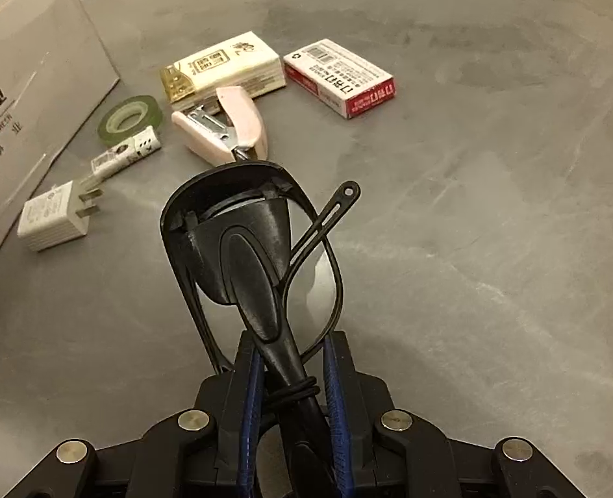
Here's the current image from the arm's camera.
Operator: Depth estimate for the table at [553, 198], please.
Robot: 6.9 in.
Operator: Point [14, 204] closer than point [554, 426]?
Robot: Nope.
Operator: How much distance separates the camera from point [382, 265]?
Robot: 6.8 in.
